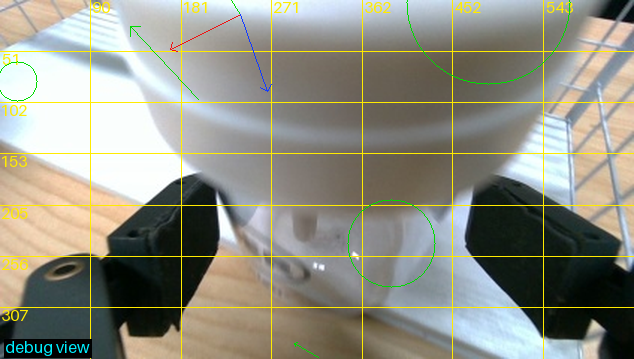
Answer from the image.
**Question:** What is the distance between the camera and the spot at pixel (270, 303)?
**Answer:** 14.4 centimetres

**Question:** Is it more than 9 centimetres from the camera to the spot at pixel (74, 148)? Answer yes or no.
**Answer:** Yes

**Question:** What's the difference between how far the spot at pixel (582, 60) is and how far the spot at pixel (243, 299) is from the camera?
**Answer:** 11.8 centimetres

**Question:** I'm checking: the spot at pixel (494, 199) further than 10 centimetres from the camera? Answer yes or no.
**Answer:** No

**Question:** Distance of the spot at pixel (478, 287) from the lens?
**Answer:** 13.1 centimetres

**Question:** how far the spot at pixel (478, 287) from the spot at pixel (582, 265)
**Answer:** 7.4 centimetres

